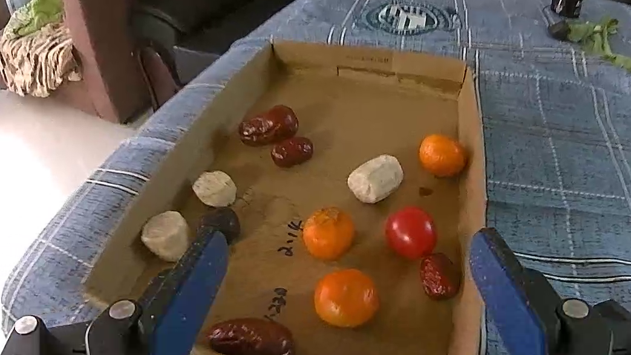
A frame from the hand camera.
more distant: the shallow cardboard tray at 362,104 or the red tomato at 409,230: shallow cardboard tray
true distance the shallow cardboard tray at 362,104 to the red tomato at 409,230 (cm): 15.7
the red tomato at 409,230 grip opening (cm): 3.0
